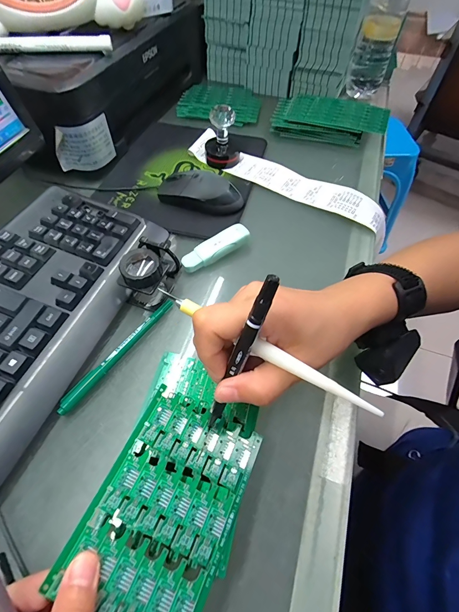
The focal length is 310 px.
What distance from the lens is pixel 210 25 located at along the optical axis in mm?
578

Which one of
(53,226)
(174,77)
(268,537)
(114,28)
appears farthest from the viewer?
(174,77)

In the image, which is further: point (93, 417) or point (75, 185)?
point (75, 185)

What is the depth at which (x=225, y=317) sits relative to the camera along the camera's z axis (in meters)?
0.17

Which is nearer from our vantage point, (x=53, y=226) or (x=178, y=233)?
(x=53, y=226)

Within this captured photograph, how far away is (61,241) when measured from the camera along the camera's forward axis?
1.109ft

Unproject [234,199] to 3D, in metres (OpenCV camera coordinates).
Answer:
(0.007, -0.139, 0.405)

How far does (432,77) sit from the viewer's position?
3.890 ft

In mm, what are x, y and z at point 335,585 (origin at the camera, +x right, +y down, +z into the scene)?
(73, 191, 217)

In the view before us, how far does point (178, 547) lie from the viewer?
0.20 metres

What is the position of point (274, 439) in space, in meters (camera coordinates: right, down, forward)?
(0.037, 0.112, 0.264)

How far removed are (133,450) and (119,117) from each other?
1.468 feet

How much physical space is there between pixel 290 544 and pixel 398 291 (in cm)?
20.4

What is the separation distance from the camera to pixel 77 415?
273 mm

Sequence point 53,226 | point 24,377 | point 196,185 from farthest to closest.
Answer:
point 196,185, point 53,226, point 24,377

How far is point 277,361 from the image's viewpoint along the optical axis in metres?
0.19

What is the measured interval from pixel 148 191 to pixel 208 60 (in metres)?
0.39

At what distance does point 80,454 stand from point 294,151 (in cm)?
53.1

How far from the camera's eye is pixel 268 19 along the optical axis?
20.44 inches

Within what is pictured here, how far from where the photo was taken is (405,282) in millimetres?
247

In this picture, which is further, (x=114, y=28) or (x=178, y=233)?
(x=114, y=28)

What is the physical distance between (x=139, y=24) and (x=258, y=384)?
0.56 m

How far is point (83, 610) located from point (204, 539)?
71 millimetres
